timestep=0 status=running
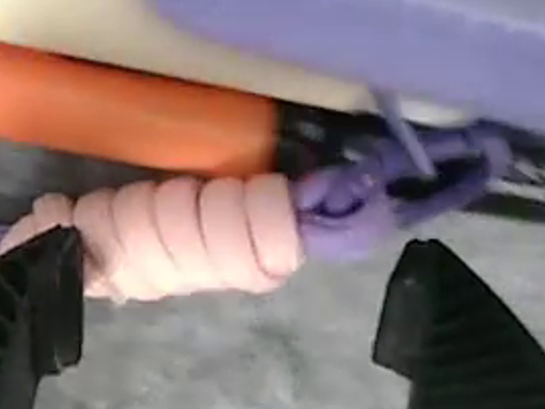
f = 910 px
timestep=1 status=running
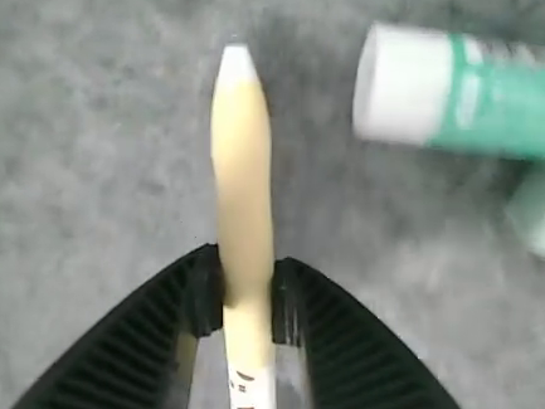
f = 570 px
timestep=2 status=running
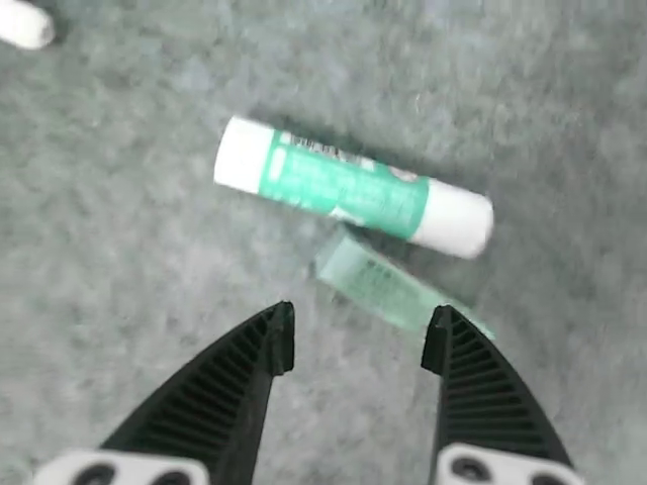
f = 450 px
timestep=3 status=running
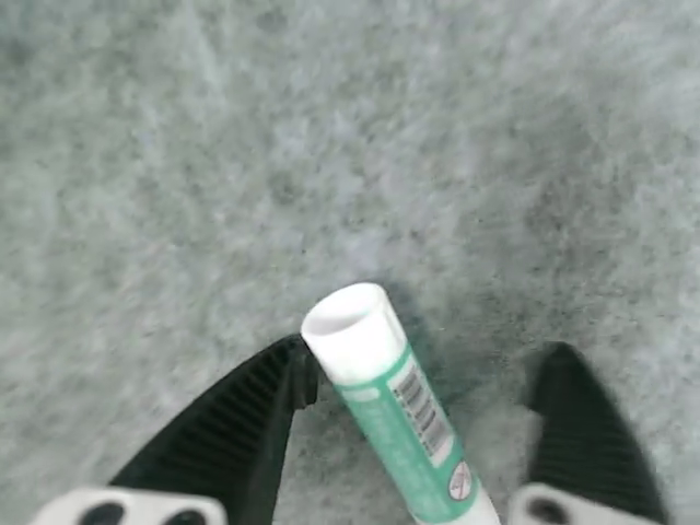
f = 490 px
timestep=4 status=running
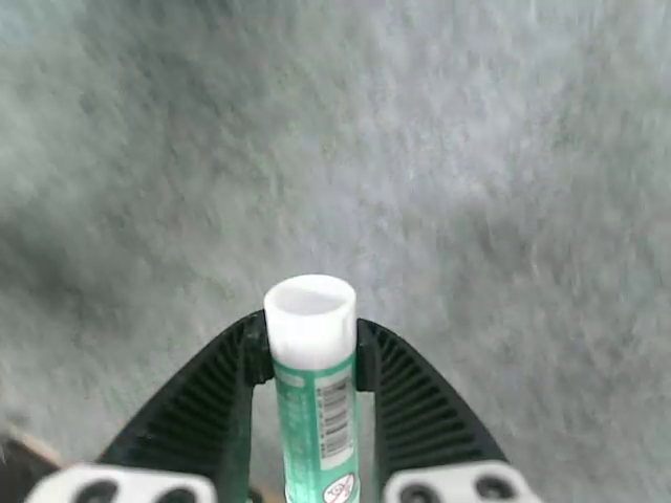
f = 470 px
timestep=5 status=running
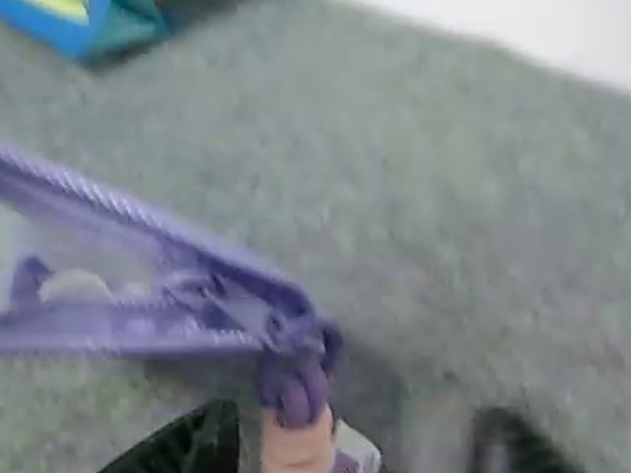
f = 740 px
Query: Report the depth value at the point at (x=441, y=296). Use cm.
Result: about 33.4 cm
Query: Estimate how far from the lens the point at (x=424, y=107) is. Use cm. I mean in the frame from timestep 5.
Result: about 43.0 cm
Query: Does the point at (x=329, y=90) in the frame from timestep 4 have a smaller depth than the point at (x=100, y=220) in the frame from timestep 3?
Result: no
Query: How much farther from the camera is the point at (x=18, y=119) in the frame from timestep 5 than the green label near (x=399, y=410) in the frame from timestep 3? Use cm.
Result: 34.3 cm
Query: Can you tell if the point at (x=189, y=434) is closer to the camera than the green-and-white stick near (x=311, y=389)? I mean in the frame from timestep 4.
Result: yes
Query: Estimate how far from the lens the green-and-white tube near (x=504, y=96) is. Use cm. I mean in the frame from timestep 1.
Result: about 9.5 cm
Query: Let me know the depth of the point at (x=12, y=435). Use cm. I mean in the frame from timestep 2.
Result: about 16.2 cm
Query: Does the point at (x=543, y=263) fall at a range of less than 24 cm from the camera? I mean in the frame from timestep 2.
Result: yes
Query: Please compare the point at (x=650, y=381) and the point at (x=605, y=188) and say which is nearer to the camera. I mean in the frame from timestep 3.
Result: the point at (x=605, y=188)
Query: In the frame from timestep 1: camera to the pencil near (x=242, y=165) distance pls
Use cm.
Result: about 11.2 cm
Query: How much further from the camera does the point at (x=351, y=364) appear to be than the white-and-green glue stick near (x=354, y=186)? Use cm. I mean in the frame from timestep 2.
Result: about 4.2 cm
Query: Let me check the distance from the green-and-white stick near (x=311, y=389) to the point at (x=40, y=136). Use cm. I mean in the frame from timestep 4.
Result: about 21.4 cm
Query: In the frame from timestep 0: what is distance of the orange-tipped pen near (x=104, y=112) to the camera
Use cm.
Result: about 12.0 cm
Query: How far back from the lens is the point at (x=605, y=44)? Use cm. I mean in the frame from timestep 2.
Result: about 14.4 cm
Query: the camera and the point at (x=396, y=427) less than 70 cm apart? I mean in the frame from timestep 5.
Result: yes
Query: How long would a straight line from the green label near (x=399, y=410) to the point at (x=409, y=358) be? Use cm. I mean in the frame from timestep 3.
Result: about 1.2 cm
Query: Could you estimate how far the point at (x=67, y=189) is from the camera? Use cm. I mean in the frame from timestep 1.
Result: about 13.1 cm
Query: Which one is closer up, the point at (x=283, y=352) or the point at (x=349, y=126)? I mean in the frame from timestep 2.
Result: the point at (x=283, y=352)
